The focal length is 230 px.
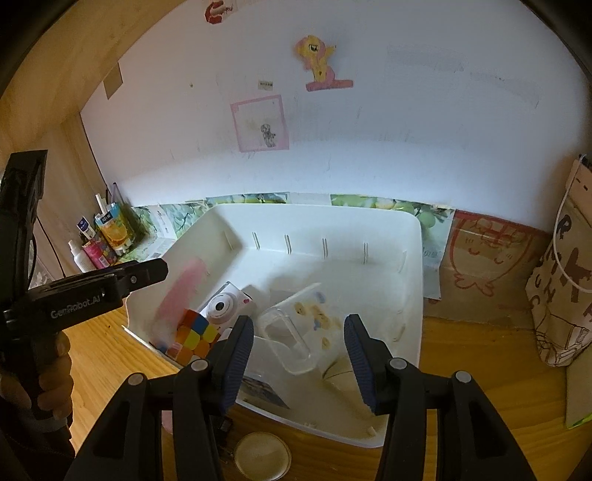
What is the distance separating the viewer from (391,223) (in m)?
0.26

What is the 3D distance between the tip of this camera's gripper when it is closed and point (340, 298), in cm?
16.3

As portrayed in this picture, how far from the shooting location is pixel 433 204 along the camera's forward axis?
0.744ft

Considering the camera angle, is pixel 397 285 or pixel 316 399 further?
pixel 397 285

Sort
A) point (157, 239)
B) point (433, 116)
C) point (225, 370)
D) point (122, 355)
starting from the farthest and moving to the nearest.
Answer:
point (157, 239)
point (122, 355)
point (433, 116)
point (225, 370)

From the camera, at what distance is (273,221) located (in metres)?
0.33

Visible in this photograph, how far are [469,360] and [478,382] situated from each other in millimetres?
29

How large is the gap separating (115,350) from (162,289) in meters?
0.16

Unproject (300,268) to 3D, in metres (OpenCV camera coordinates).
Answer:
(0.001, 0.010, 0.335)

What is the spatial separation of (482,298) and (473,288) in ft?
0.07

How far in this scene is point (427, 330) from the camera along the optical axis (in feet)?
0.74

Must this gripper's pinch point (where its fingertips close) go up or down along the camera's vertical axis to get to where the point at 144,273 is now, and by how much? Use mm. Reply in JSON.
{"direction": "up", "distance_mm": 27}

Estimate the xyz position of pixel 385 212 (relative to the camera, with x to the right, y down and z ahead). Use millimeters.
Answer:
(103, -58, 256)

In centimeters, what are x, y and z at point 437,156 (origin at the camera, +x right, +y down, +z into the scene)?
(14.5, -11.0, 19.1)

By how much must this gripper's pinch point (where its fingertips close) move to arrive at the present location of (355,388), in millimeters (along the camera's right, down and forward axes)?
(50, 81, 53)

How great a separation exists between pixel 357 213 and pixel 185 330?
23.3cm

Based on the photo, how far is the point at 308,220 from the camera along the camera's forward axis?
0.31m

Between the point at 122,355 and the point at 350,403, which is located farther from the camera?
the point at 122,355

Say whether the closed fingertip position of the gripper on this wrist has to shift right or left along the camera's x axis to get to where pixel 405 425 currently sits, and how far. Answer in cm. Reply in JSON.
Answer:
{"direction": "right", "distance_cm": 2.7}

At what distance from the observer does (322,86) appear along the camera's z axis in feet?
0.61

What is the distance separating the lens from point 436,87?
0.464 ft

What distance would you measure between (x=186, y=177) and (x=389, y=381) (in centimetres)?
39.8

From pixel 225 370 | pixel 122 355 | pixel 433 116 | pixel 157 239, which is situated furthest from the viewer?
pixel 157 239

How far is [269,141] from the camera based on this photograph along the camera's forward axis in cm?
25.2

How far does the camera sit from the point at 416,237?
22.9cm

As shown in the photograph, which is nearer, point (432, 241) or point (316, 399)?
point (316, 399)

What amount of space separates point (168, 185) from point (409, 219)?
408 mm
